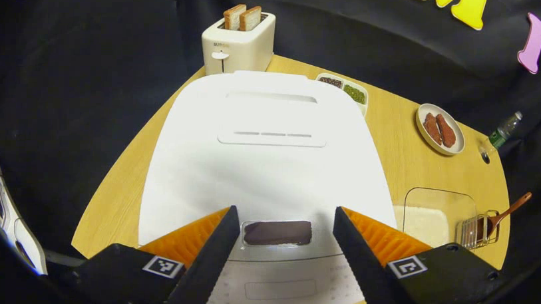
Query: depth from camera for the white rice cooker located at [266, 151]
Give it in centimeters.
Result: 20.4
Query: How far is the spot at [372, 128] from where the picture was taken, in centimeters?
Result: 44.8
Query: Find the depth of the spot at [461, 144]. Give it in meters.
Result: 0.424
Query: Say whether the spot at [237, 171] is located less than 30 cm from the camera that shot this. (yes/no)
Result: yes
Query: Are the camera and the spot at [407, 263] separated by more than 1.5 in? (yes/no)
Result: yes
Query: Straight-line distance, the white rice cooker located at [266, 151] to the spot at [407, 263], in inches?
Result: 6.4
